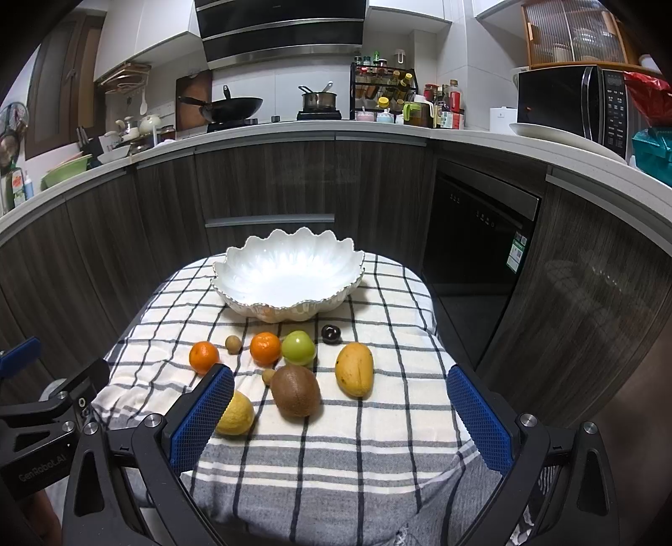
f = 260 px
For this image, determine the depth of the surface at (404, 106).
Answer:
930 millimetres
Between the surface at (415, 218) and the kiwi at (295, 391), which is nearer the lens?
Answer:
The kiwi at (295, 391)
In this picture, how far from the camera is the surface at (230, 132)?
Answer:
804 millimetres
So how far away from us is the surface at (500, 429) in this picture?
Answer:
61 millimetres
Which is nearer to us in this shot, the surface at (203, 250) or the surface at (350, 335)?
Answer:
The surface at (350, 335)
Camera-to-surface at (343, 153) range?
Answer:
896 millimetres
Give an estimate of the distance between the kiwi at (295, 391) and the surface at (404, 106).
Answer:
1197 millimetres
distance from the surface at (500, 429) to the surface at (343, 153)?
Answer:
1010 millimetres
